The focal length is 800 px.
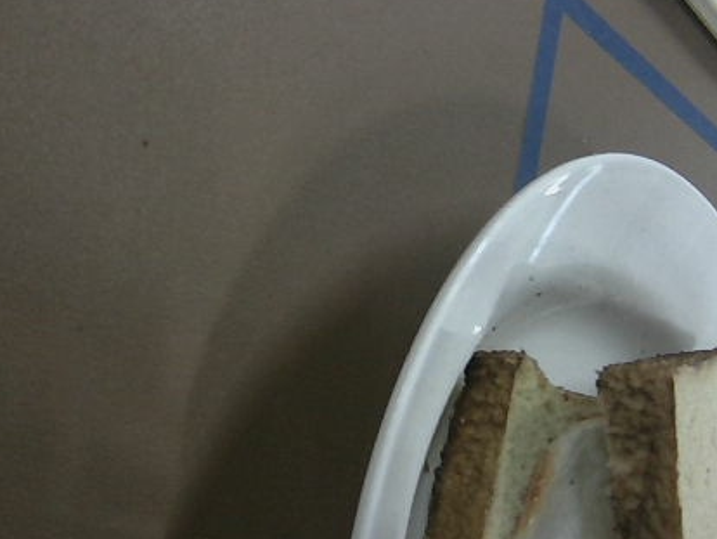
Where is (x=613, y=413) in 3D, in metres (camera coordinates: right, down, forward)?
(0.059, 0.033, 0.185)

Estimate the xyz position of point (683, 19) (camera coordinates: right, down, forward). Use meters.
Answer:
(0.129, -0.099, 0.318)

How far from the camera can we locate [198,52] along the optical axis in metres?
0.17

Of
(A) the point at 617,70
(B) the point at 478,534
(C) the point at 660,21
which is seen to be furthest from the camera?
(C) the point at 660,21

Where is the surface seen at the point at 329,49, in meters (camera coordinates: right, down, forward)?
(-0.007, -0.053, 0.193)

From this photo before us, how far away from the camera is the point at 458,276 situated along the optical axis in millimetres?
171

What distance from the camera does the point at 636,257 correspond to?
0.24 meters

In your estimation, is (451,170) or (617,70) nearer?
(451,170)

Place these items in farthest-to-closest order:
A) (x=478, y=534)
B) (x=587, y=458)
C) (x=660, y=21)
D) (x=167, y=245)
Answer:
(x=660, y=21)
(x=587, y=458)
(x=478, y=534)
(x=167, y=245)

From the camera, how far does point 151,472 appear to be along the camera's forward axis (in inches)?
6.32

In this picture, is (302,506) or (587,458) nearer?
(302,506)

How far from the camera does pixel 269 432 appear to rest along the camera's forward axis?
180 mm

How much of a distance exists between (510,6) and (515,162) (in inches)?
1.85

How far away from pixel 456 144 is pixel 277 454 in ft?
0.32

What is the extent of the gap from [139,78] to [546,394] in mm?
121

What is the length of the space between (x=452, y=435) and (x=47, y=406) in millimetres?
93

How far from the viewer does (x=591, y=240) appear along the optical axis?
221mm

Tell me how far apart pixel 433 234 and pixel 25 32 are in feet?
0.37

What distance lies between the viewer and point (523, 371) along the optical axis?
0.19 m

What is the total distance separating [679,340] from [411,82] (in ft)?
0.44

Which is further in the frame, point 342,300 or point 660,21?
point 660,21

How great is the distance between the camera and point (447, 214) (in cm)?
22.1

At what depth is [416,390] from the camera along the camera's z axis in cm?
16.2
